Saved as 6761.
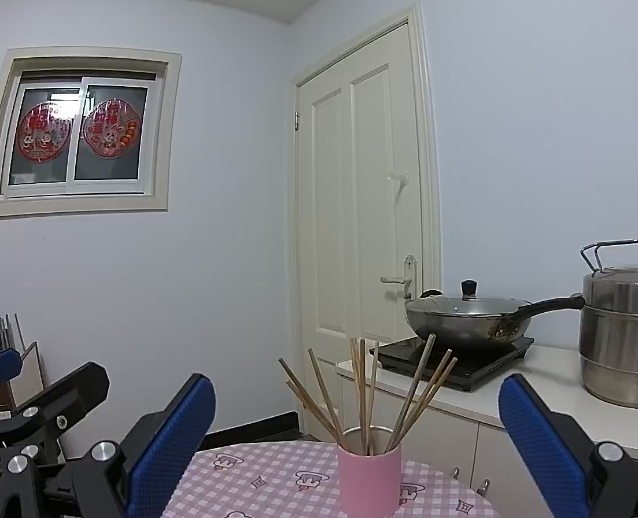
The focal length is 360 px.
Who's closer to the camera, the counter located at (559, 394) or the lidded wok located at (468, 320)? counter
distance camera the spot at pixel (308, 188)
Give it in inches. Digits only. 70.7
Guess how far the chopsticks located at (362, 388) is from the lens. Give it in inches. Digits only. 18.1
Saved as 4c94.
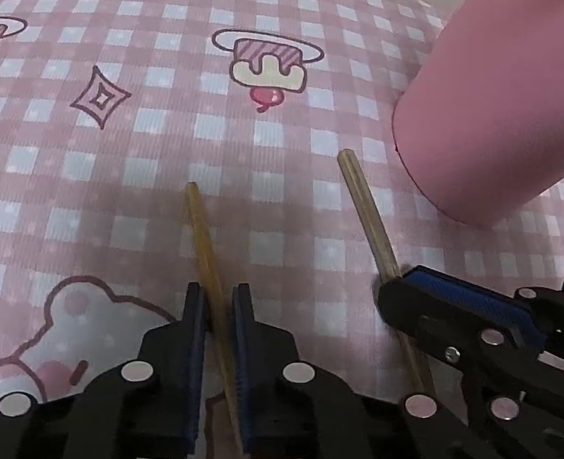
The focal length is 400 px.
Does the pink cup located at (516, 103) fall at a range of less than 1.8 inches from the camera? no
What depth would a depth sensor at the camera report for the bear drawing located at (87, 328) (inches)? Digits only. 4.4
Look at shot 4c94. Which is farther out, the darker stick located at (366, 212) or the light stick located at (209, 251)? darker stick
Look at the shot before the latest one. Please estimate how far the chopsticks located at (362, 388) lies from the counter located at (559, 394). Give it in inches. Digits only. 15.7
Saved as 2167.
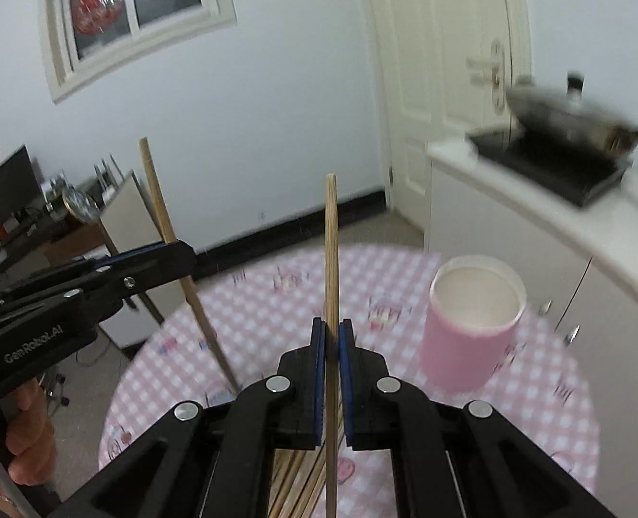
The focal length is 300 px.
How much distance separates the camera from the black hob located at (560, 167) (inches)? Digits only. 14.2
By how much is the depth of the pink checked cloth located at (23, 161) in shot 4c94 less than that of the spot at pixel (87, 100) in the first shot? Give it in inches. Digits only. 51.1
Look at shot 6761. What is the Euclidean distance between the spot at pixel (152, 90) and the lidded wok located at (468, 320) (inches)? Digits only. 72.1
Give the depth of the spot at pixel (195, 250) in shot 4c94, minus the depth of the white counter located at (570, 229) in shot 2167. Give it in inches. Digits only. -6.8
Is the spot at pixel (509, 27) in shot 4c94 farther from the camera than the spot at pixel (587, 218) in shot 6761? no
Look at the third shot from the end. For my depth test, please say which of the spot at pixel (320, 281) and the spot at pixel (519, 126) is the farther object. spot at pixel (320, 281)
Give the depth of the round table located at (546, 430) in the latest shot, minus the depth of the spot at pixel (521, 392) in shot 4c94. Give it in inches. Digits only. 4.3
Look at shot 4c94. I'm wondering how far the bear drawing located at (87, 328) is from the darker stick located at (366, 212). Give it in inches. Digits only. 4.3
